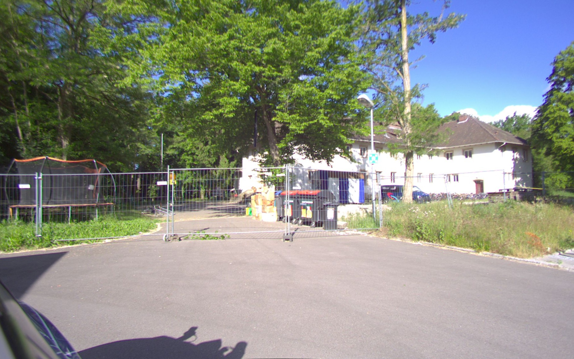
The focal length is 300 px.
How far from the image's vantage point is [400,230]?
30.0 feet

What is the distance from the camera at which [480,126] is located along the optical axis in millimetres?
42578

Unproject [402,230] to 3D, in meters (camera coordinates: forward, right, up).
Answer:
(9.12, 3.66, -1.56)

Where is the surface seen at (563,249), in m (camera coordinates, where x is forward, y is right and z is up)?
(6.89, 6.49, -1.60)

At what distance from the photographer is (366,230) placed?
404 inches

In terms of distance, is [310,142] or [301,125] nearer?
[301,125]

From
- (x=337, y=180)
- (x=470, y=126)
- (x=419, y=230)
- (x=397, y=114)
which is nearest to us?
(x=419, y=230)

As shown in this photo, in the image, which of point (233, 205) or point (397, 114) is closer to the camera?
point (397, 114)

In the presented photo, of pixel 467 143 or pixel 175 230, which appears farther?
pixel 467 143

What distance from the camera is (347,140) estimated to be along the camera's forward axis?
1368 centimetres

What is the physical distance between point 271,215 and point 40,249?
8.51 m

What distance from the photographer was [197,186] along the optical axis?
142 feet

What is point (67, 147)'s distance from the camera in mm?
19572

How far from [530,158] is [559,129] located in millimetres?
6130

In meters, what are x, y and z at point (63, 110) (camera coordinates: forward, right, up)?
(18.81, -13.79, 4.18)

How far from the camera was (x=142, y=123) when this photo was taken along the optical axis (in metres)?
24.9

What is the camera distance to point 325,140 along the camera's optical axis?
17063 mm

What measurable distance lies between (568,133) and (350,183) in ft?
96.3

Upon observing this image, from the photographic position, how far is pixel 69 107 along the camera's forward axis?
19596 millimetres

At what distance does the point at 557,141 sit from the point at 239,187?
4000 centimetres

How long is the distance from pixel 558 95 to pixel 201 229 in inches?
1827

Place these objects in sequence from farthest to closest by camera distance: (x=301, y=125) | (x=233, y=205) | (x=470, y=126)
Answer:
(x=470, y=126)
(x=233, y=205)
(x=301, y=125)

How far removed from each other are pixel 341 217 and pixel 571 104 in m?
36.8
